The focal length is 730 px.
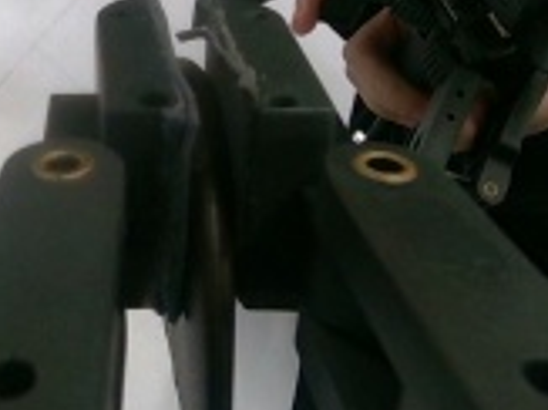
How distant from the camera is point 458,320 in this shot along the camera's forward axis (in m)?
0.062

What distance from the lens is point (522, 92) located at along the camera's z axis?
0.285 metres

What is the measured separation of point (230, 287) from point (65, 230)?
0.029 meters

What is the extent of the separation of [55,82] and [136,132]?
0.271 m

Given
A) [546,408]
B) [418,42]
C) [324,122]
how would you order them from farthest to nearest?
[418,42] > [324,122] > [546,408]

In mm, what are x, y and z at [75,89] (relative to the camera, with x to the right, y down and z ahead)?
(-97, -57, 345)

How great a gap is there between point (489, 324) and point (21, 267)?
0.039 meters

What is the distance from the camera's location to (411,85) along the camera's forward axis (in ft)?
0.996

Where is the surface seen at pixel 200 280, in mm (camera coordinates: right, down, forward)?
(-10, 9, 93)

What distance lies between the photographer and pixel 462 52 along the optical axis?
0.285 m

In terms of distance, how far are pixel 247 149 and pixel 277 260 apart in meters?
0.015

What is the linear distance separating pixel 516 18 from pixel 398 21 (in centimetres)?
5.0

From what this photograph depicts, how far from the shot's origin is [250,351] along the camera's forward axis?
1.173 feet

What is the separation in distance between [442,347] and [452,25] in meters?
0.247

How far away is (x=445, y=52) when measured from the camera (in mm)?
290

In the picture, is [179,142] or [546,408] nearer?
[546,408]

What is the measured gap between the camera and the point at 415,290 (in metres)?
0.065

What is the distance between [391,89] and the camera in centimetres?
30.2

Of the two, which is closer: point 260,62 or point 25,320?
point 25,320

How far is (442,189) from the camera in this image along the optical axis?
0.080 m

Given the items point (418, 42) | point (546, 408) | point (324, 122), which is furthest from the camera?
point (418, 42)

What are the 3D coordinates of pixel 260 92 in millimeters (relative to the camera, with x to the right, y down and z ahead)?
(-2, -14, 88)
